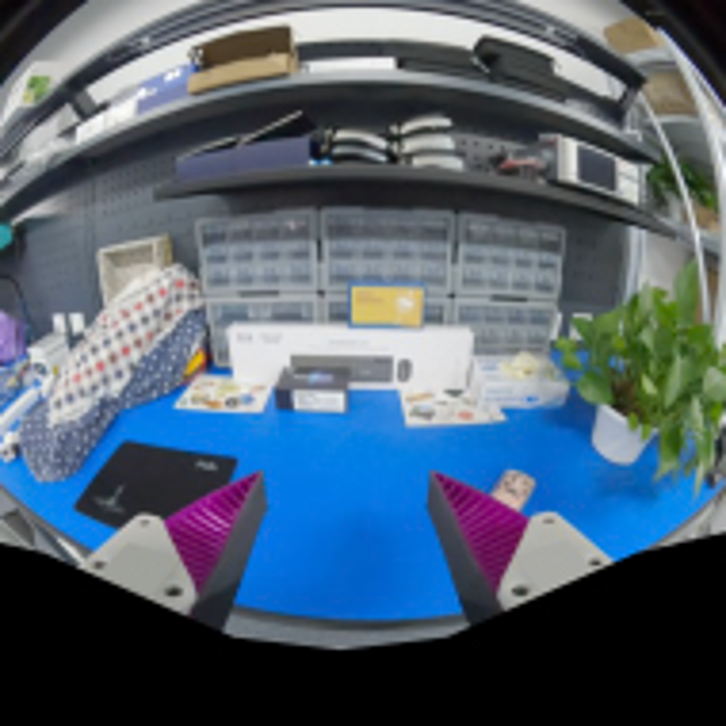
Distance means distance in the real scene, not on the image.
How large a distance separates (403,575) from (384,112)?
938mm

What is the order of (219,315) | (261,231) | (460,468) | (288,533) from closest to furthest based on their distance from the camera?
(288,533), (460,468), (261,231), (219,315)

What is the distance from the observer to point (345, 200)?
77.2 cm

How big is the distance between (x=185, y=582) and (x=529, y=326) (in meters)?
0.841

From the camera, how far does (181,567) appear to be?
71 mm

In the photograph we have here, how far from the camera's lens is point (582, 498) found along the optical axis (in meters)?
0.421

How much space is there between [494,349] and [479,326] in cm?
7.7

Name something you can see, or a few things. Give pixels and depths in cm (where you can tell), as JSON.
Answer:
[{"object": "checked cloth", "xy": [105, 380], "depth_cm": 56.9}, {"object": "white box", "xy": [341, 345], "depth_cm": 70.6}, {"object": "dark mat", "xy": [158, 483], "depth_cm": 44.7}, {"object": "green plant", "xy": [659, 372]}]

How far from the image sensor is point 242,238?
67.4 cm

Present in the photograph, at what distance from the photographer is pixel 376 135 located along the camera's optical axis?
54.7 cm

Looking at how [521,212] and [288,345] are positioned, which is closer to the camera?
[288,345]

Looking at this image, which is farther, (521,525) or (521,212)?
(521,212)

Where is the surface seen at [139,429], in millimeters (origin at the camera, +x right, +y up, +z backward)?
(-458, -145, -569)

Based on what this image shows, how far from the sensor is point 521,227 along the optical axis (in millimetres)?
646

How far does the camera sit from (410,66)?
18.91 inches

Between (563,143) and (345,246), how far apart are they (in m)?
0.507

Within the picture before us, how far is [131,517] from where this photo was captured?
371 millimetres

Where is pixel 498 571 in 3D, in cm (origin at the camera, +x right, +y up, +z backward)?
(4.0, -6.0, -7.6)
